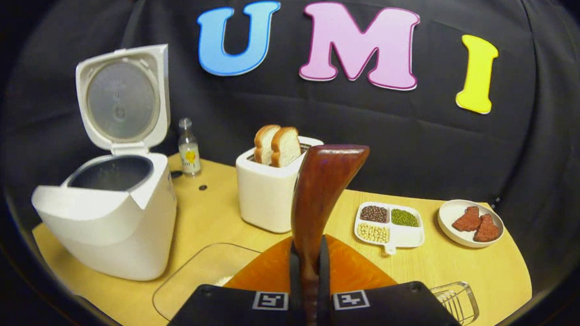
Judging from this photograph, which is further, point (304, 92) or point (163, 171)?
point (304, 92)

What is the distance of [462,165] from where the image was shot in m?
0.53

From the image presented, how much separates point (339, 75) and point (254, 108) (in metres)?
0.30

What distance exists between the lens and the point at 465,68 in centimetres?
40.7

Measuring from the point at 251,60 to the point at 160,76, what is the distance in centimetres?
35.8

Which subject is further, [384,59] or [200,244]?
[384,59]

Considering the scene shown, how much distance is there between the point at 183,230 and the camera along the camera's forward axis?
15.19 inches

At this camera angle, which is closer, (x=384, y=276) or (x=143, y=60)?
(x=384, y=276)

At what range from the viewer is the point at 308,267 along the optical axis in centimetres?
10.4

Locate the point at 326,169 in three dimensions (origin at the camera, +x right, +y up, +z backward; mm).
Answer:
(16, -3, -89)

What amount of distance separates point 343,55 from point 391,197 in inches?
19.04

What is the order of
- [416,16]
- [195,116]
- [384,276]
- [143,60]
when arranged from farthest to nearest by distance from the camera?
1. [195,116]
2. [416,16]
3. [143,60]
4. [384,276]

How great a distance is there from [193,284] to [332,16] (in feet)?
2.67

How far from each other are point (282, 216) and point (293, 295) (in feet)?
1.06

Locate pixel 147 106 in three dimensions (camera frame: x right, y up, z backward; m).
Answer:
(-0.314, 0.126, -0.354)

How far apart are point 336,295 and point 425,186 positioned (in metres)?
0.69

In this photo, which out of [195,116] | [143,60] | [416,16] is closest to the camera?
[143,60]

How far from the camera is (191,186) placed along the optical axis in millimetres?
566

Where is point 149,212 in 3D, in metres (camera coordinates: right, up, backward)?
(-0.207, -0.086, -0.244)

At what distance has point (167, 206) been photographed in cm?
33.0

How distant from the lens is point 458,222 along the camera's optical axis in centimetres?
34.6

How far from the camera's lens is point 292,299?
0.07m

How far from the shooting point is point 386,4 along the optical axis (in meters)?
0.40
